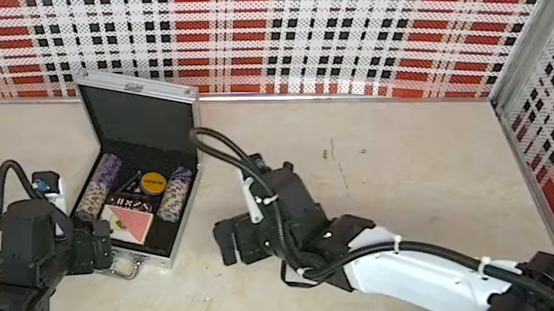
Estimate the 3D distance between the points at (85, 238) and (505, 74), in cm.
95.6
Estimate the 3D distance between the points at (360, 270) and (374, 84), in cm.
73.3
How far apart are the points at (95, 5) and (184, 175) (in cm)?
36.8
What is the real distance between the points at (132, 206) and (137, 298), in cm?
17.2
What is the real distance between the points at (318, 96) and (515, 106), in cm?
41.0
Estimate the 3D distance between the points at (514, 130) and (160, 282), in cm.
83.3
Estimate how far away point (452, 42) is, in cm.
116.5
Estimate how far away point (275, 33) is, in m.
1.164
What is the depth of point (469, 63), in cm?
120.8
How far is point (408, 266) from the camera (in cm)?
57.2
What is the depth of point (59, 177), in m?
0.782
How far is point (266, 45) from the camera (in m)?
1.192
